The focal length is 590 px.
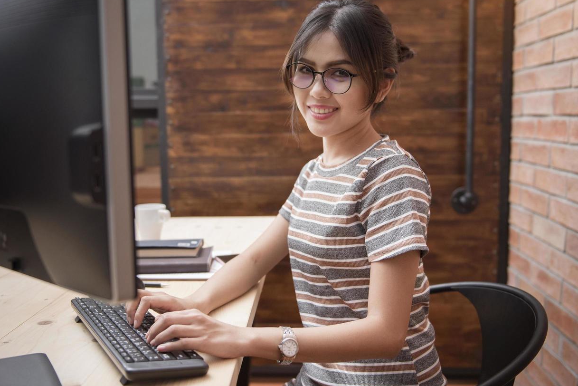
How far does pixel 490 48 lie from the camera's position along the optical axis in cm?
222

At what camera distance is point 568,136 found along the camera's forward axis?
1.73 metres

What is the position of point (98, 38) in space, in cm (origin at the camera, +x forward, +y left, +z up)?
(59, 19, 15)

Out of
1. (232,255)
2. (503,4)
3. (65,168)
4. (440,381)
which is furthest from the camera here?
(503,4)

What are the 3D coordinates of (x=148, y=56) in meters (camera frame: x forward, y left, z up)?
(2.57, 0.61, 0.59)

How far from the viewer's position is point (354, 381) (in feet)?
3.43

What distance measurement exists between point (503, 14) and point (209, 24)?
1105 millimetres

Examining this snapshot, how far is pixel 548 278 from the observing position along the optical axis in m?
1.88

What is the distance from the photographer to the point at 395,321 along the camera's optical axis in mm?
944

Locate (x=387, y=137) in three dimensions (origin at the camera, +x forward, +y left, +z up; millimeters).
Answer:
(1198, -199, 113)

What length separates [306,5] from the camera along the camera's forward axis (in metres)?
2.24

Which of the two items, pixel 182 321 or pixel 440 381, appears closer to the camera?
pixel 182 321

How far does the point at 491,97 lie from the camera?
225 cm

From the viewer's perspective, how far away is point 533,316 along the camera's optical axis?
1.05 meters

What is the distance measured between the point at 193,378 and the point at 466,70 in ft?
5.84

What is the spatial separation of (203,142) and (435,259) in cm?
103

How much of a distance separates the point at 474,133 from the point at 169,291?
1432mm

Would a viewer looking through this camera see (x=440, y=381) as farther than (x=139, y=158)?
No

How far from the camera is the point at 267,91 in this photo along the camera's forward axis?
2300 millimetres

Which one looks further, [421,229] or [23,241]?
[421,229]

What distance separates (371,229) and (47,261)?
1.70ft

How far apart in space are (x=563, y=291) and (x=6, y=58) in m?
1.62

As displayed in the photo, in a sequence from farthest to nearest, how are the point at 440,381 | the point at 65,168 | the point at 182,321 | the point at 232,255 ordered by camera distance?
1. the point at 232,255
2. the point at 440,381
3. the point at 182,321
4. the point at 65,168
